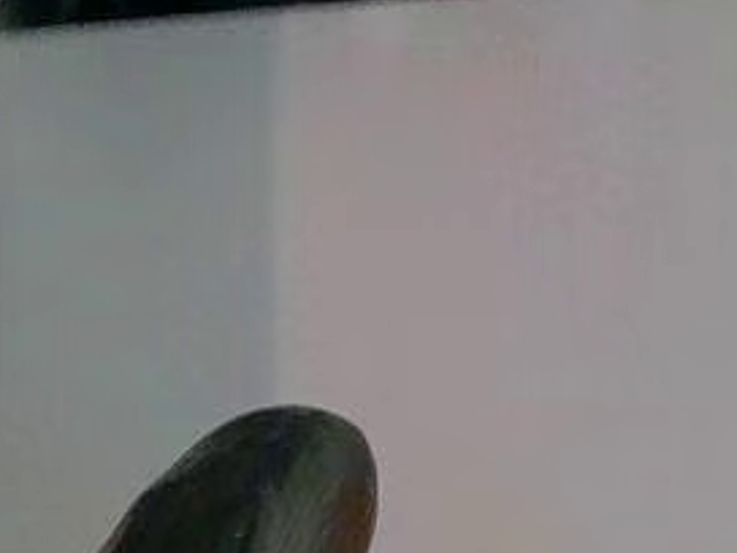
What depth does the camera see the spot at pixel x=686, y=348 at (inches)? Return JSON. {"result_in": 12.1}
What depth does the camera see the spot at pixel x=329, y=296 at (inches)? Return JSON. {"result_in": 13.8}
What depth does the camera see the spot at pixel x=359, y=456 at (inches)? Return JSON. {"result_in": 4.1}
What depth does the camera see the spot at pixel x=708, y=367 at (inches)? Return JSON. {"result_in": 11.7}
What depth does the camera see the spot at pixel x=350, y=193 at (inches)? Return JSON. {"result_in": 16.3}
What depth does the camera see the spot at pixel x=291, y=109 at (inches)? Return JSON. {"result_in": 19.3}
